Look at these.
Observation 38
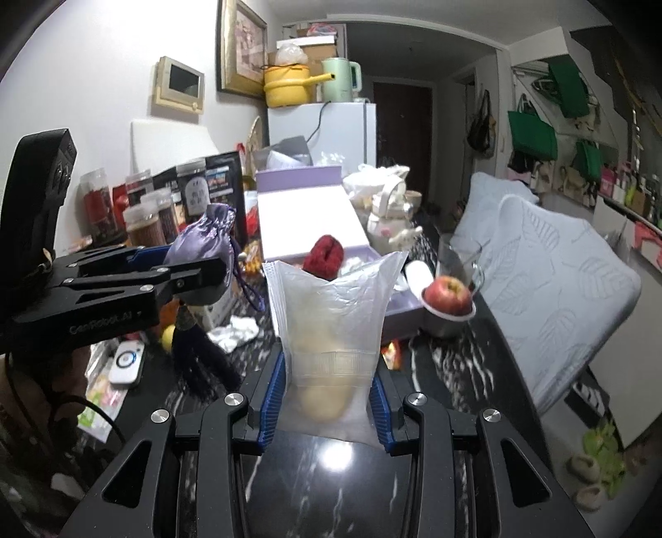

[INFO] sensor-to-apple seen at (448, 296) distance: 0.34 meters
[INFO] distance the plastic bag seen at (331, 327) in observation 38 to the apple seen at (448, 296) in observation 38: 0.30 meters
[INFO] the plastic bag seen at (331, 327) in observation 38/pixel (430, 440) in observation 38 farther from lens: The plastic bag seen at (331, 327) in observation 38
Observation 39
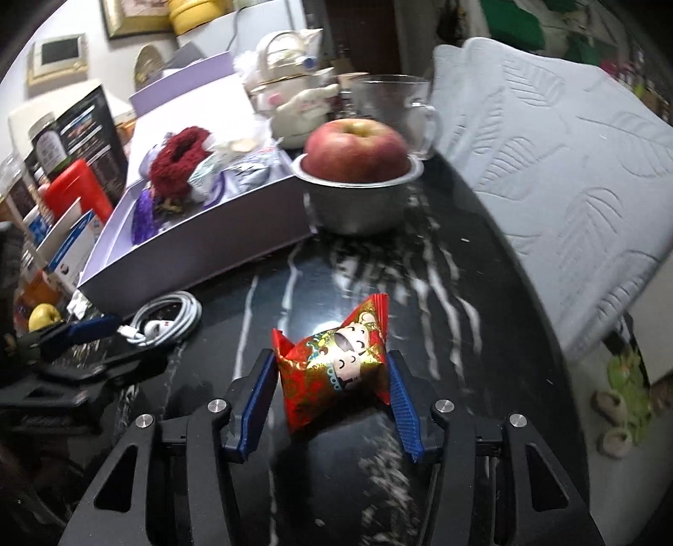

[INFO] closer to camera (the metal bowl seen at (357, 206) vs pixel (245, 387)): Pixel (245, 387)
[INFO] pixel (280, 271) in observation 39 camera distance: 0.20 meters
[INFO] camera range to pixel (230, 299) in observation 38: 0.45 meters
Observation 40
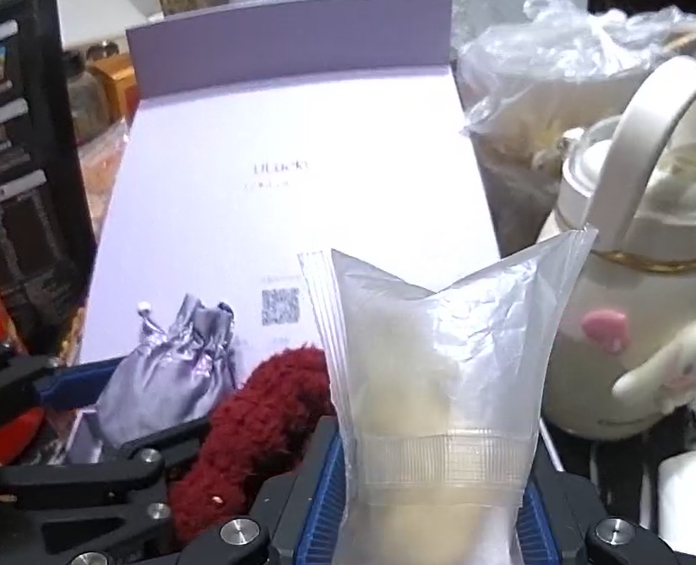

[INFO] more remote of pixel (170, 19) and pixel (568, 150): Pixel (170, 19)
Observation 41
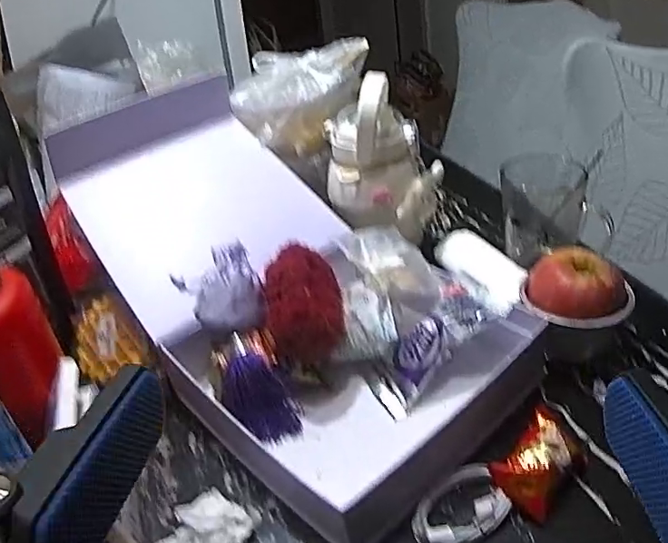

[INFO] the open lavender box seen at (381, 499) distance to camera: 0.32 meters
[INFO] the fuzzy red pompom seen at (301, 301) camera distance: 0.42 meters
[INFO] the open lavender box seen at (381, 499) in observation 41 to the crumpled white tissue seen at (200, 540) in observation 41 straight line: 0.12 meters
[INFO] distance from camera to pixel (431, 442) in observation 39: 0.06 meters
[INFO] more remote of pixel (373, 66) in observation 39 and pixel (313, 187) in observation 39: Pixel (373, 66) in observation 39
